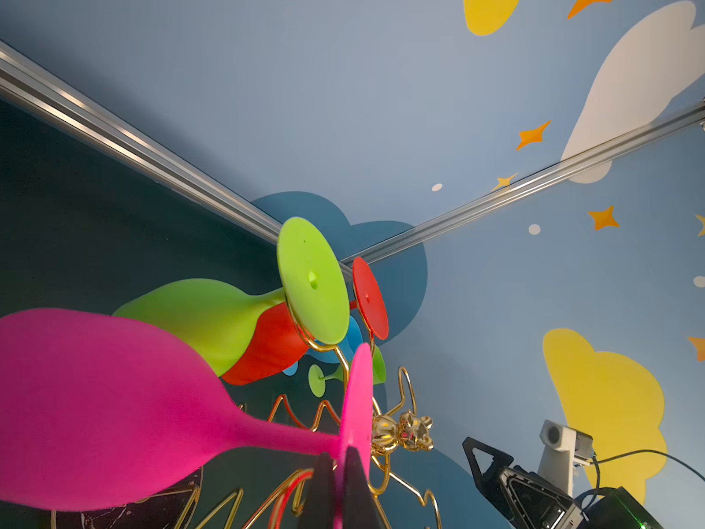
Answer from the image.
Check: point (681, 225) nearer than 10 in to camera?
No.

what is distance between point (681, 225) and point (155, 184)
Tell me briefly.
Just about 39.8 in.

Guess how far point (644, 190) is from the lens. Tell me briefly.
It's roughly 27.7 in from the lens.

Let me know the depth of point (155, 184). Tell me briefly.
18.3 in from the camera.

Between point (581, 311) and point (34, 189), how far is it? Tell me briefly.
Straight line: 37.9 in.

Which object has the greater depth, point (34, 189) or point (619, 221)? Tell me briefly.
Point (619, 221) is the farther one.

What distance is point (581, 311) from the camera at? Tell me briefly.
27.4 in, roughly.

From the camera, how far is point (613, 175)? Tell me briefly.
Point (613, 175) sits about 28.9 in away.

